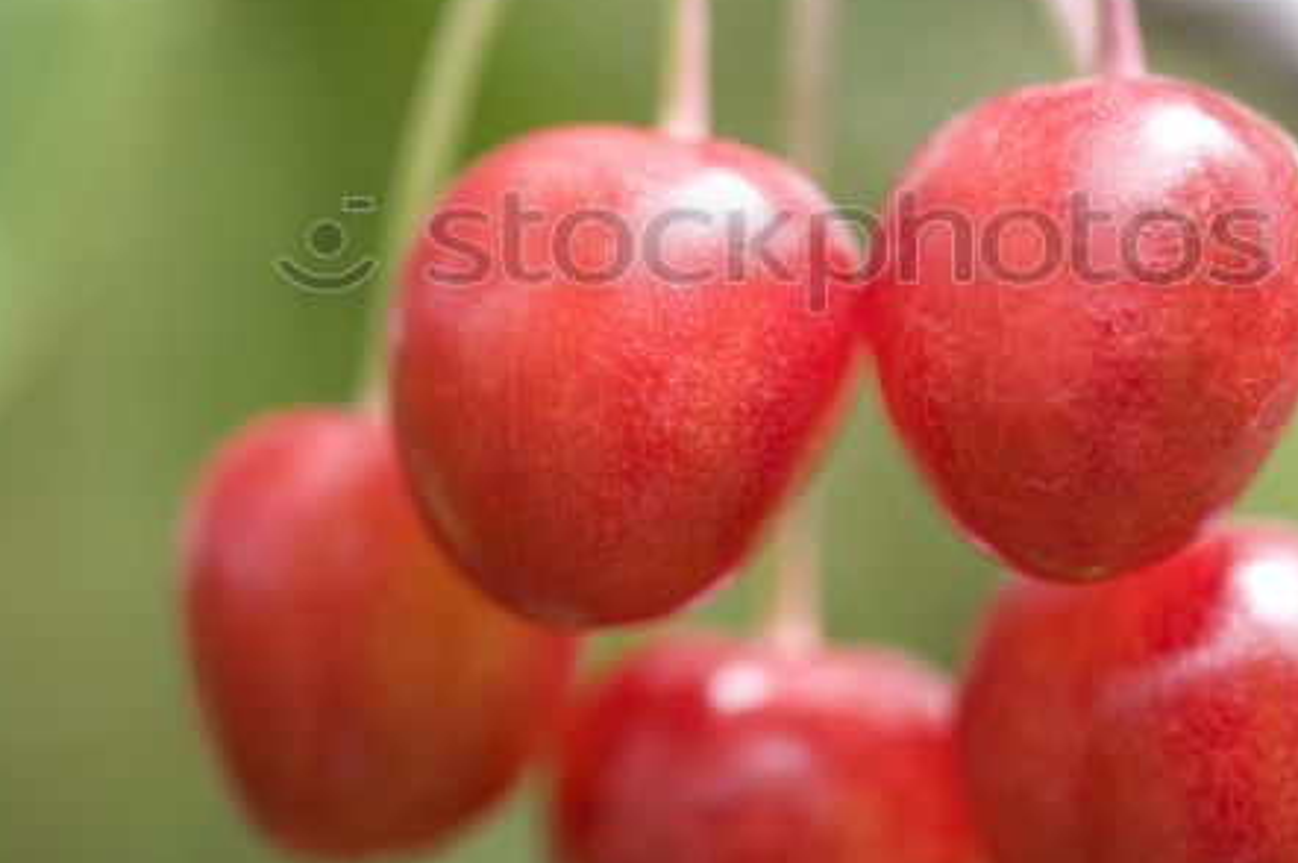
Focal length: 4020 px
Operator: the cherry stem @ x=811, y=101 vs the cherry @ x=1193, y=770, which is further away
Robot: I'd go with the cherry stem.
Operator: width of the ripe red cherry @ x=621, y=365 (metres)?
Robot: My estimate is 0.021 metres.
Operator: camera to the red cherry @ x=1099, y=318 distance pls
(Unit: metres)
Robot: I'd say 0.157 metres.
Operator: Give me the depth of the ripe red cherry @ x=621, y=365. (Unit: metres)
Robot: About 0.163 metres from the camera.
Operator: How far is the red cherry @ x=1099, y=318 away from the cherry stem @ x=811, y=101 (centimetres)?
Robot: Best guess: 6.0 centimetres.
